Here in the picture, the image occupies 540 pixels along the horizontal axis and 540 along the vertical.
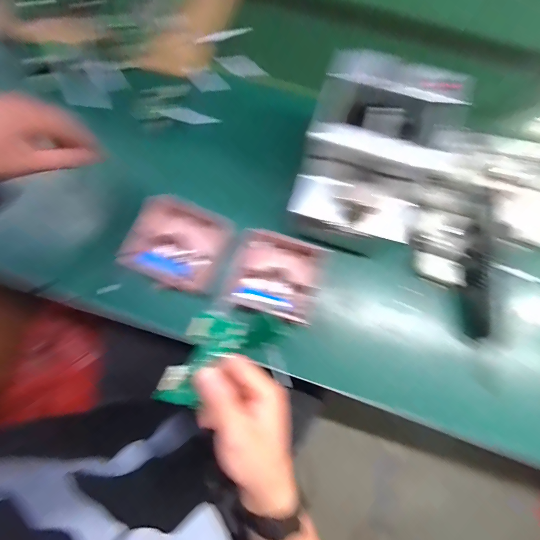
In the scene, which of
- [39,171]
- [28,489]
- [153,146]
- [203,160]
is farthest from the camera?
[203,160]

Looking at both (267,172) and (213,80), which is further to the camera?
(267,172)

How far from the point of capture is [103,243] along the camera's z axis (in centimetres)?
51.7

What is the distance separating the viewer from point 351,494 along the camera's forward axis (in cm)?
72.1

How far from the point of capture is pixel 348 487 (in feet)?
2.382

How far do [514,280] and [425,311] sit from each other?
0.180 m

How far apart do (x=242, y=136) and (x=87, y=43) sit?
0.924ft

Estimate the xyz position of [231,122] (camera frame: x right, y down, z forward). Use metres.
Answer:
(-0.074, -0.281, 0.546)

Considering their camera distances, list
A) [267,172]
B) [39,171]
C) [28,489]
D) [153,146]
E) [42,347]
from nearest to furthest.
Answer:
[28,489], [39,171], [153,146], [267,172], [42,347]

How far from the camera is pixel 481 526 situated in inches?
34.96

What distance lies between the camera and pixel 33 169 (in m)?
0.314

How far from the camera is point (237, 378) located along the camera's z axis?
0.866ft

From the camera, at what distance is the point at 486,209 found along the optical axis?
0.381 meters

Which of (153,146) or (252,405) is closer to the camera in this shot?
(252,405)

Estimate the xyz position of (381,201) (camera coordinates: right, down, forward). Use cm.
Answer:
(13.7, -8.4, 35.4)

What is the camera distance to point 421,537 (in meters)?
0.948

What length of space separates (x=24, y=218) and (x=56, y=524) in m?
0.340

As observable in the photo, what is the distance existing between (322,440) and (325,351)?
18.52 inches

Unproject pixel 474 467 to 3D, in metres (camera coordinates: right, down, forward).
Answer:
(0.705, 0.680, 0.988)

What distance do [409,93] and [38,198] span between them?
44.8cm

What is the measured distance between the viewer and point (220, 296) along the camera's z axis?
1.276 feet

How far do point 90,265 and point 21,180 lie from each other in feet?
0.792
